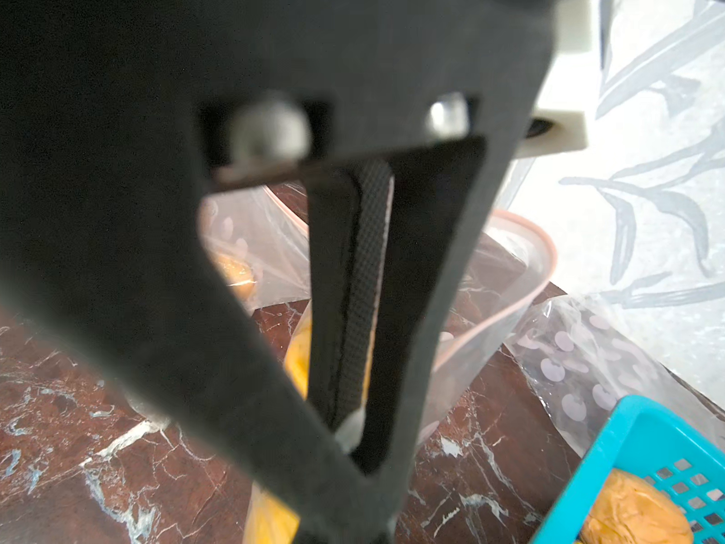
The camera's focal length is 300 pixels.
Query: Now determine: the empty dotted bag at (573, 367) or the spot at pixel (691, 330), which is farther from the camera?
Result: The spot at pixel (691, 330).
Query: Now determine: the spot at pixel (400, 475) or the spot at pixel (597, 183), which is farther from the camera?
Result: The spot at pixel (597, 183).
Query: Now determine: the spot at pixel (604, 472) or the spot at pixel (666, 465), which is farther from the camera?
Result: The spot at pixel (666, 465).
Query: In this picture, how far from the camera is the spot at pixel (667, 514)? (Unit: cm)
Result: 22.5 cm.
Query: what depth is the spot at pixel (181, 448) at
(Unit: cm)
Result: 22.4 cm.
